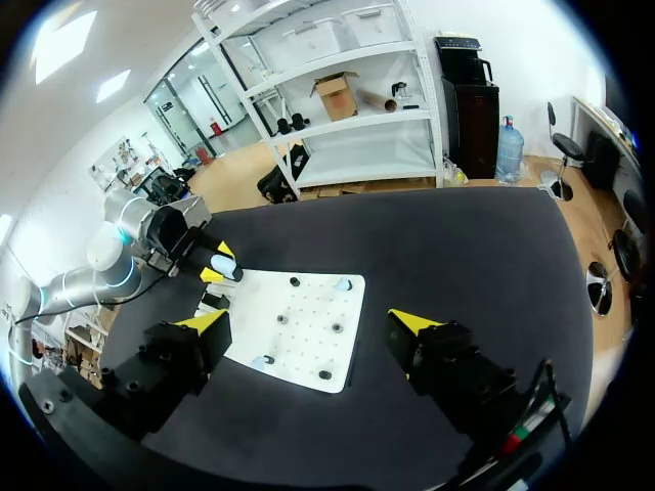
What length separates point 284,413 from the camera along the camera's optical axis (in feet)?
0.656

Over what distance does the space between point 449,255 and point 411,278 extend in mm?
67

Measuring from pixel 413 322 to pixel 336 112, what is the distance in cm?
133.4

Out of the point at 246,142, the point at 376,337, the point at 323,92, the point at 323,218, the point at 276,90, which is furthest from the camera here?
the point at 246,142

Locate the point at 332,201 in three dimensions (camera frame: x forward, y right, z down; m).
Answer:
(0.429, 0.034, -0.075)

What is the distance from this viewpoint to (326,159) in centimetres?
178.7

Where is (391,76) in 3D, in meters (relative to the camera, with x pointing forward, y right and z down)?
(1.168, 0.554, -1.179)

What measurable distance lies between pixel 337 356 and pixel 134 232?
16.28 inches

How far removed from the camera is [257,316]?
0.306 metres

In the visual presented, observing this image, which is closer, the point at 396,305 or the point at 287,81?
the point at 396,305

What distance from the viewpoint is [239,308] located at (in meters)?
0.327

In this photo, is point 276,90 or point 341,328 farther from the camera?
point 276,90

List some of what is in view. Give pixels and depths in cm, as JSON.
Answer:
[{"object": "board", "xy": [307, 306], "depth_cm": 28.9}]

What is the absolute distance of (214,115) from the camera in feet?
10.584

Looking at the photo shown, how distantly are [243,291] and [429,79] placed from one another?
4.040 feet

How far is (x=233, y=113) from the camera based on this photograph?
10.436 ft

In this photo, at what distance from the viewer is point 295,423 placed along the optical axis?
0.187 m

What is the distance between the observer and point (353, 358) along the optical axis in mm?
225
